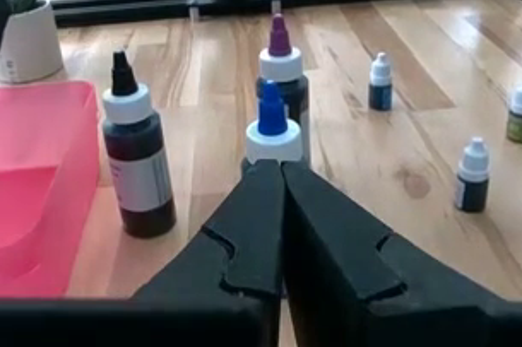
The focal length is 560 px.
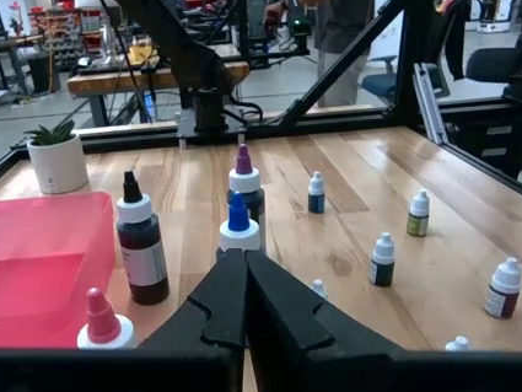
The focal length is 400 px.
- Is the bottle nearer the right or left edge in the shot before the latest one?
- Left
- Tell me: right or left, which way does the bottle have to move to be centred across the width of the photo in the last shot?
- Right
